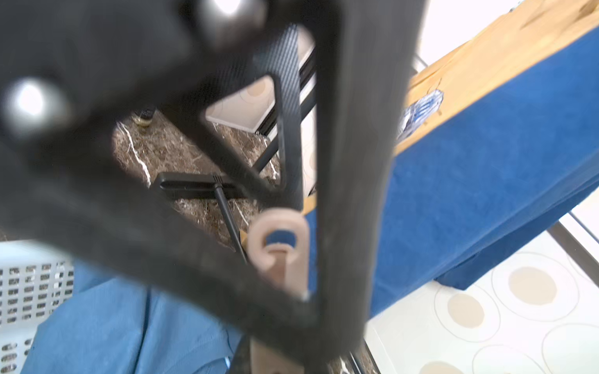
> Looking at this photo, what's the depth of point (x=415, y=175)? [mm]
142
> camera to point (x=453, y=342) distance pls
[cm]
52.6
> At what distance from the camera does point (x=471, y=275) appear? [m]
0.466
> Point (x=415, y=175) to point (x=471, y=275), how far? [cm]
42.4
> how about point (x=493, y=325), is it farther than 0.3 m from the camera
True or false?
true
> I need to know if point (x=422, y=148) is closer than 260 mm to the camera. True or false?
true
